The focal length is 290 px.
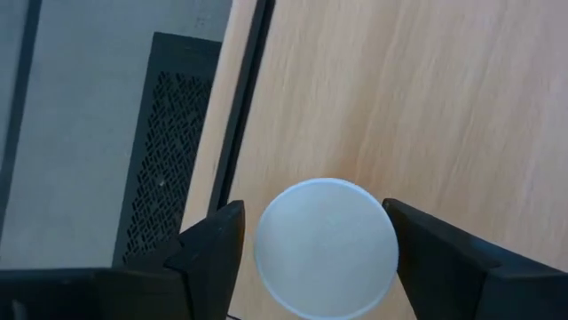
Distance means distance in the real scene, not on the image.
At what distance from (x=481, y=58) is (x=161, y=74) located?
20.18 inches

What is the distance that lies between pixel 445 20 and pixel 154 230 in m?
0.548

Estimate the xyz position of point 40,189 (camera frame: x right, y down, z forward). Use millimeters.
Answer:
(-1127, 123, 1299)

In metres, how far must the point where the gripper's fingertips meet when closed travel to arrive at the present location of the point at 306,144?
0.055

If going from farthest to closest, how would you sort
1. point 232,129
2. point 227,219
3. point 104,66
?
point 104,66 → point 232,129 → point 227,219

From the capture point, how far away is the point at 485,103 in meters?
0.139

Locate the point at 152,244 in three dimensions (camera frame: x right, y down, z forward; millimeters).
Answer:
(-253, 152, 537)

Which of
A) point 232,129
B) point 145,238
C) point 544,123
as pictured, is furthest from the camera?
point 145,238

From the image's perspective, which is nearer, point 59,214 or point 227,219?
point 227,219

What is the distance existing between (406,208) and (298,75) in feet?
0.307

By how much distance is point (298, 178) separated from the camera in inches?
6.23

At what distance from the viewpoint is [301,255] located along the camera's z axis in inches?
3.48

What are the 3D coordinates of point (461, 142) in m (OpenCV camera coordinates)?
(0.087, -0.010, 0.142)

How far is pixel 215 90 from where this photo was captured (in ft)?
0.680

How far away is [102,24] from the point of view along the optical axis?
1204mm

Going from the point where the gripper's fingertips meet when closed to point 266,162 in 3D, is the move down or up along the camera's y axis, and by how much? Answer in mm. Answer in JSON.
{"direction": "up", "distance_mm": 19}

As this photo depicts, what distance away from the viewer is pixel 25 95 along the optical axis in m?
1.300

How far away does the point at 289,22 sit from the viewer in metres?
0.156

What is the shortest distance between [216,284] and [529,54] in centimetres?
16.8

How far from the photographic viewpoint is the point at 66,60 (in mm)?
1247

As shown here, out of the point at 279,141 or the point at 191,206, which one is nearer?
the point at 279,141

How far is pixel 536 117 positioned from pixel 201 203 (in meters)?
0.201

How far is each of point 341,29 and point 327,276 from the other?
12.4 centimetres

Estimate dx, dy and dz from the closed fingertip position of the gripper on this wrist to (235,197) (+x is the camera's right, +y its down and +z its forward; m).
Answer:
(-0.040, 0.001, 0.056)

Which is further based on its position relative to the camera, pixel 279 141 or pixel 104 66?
pixel 104 66

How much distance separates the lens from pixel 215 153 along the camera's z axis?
20.7cm

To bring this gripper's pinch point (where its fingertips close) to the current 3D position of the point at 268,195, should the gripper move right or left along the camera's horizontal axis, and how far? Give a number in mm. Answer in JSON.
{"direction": "left", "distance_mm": 20}
